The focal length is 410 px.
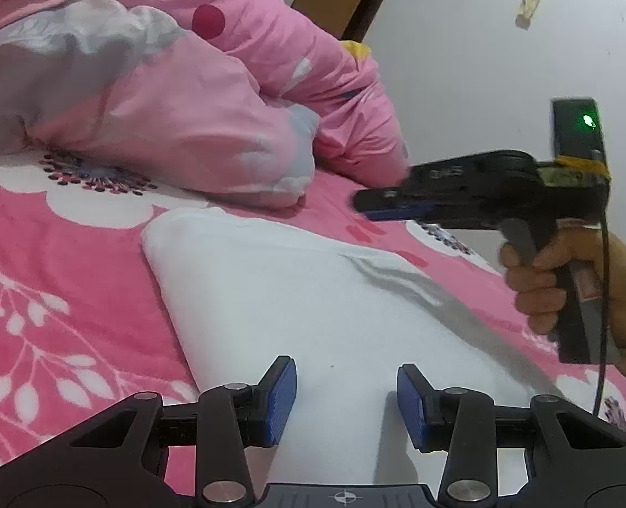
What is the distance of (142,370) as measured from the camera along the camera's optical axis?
17.3cm

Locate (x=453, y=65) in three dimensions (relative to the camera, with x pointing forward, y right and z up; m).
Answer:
(1.620, 0.605, 0.847)

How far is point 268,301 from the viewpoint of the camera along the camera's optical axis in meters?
0.199

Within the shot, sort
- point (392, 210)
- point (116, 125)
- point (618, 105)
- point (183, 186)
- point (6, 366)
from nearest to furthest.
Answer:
point (6, 366), point (392, 210), point (116, 125), point (183, 186), point (618, 105)

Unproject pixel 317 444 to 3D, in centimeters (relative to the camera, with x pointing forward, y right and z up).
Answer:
(12.1, 0.1, -6.1)

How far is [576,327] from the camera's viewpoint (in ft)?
0.712

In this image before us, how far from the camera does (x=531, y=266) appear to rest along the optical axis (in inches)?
9.49

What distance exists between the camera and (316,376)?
153 mm

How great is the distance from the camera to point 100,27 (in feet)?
0.981

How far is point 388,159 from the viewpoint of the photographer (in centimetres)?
82.7

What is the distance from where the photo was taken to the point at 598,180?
0.664 feet

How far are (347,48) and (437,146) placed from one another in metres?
0.973

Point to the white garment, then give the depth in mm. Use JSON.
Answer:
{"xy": [301, 309], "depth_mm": 202}

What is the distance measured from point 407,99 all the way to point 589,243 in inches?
68.89

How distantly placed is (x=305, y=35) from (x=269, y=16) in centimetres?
9.3

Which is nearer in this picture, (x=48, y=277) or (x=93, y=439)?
(x=93, y=439)

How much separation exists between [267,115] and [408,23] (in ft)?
5.860

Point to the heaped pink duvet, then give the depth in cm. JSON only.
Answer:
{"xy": [153, 95], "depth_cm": 34.9}

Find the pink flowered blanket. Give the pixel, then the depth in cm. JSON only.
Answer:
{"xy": [15, 298], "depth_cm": 17.4}

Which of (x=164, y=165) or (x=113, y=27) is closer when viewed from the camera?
(x=113, y=27)
